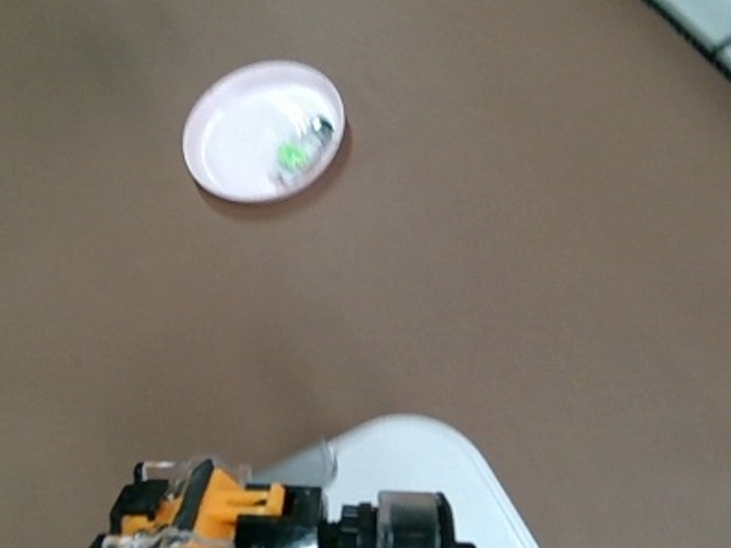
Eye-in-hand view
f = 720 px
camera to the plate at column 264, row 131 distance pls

I'd estimate 79 cm.

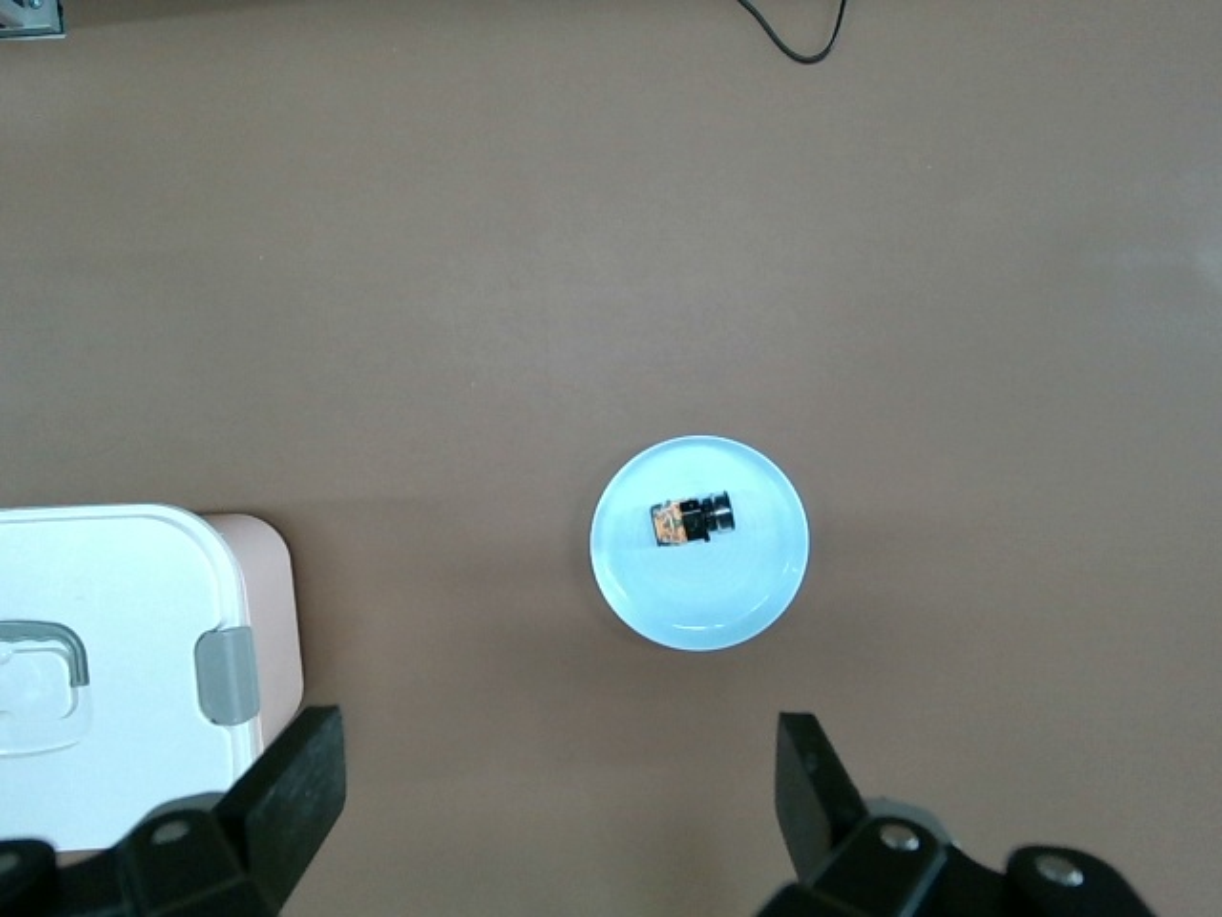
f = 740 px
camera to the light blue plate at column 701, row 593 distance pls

I'd estimate 64 cm.

